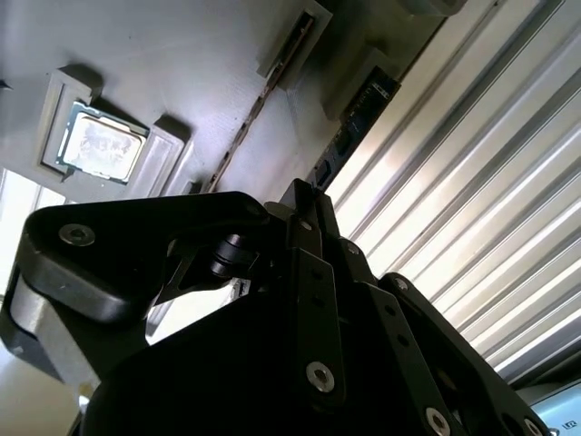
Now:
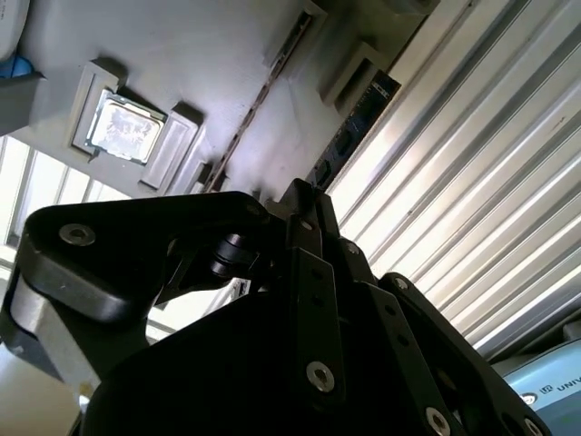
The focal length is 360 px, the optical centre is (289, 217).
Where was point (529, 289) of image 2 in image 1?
[549, 315]
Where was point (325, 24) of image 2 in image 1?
[329, 28]
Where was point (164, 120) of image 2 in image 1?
[146, 135]
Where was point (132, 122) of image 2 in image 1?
[110, 137]
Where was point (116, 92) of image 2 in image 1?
[90, 104]
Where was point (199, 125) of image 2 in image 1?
[185, 141]
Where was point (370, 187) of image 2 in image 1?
[378, 208]
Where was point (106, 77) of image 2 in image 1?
[77, 88]
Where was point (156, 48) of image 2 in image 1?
[135, 54]
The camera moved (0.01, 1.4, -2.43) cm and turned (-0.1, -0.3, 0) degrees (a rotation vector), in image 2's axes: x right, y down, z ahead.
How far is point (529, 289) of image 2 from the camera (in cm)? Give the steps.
In image 1: (549, 315)
Lens distortion: small
Without the rotation = (549, 315) rotated by (0.1, 0.3, 0) degrees = (552, 315)
Shift in y = 315 - 289 = 26 px
Pixels from centre = 315 - 217 = 98 px
Depth = (focal length * move down - pixels from centre * move ahead) / shift = (360 * 1.4 - 98 * (-2.43)) / 26 = (504 - (-238.14)) / 26 = 742.14 / 26 = 28.5 cm
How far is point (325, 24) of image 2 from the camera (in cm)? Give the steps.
In image 1: (329, 28)
Lens distortion: small
Without the rotation = (329, 28) rotated by (0.1, 0.3, 0) degrees = (331, 27)
Shift in x = 331 - 325 = 6 px, too small to triangulate
Depth by eye ≈ 18.5 cm
